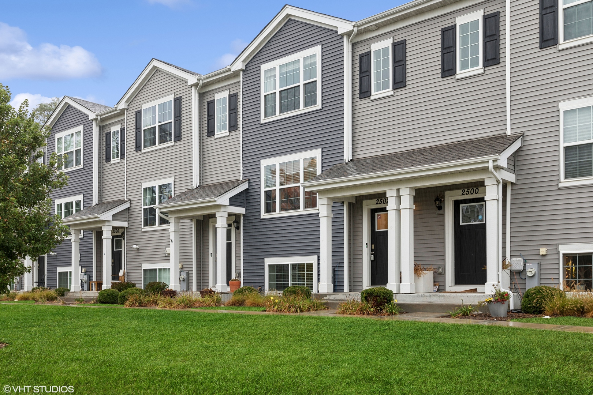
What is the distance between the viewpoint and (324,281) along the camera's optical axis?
14.8m

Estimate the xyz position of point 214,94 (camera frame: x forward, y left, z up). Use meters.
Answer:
(19.41, 2.83, 3.55)

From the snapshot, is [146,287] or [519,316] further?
[146,287]

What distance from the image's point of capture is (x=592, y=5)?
38.0 feet

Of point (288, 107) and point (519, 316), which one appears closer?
point (519, 316)

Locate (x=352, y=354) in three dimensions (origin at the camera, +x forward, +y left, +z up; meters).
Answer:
(6.96, -0.70, -1.95)

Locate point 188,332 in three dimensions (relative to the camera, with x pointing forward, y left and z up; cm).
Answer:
(938, 181, -226)

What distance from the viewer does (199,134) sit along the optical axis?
19734mm

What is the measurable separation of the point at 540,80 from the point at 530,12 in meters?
1.53

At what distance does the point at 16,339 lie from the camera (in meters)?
9.31

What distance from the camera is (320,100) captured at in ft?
53.0

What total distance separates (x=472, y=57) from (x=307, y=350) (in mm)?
8995

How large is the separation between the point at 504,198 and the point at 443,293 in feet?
8.42

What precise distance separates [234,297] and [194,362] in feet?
28.0

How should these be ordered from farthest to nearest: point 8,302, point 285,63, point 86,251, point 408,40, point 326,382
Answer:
1. point 86,251
2. point 8,302
3. point 285,63
4. point 408,40
5. point 326,382

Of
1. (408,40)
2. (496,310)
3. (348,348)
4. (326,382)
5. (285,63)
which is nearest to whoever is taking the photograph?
(326,382)

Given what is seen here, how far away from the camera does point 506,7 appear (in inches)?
499

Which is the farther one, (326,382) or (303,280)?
(303,280)

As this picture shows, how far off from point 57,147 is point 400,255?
18883mm

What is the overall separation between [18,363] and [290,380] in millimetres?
3678

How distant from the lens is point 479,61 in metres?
13.2

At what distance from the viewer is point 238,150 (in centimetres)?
1855

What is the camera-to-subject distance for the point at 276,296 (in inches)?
566
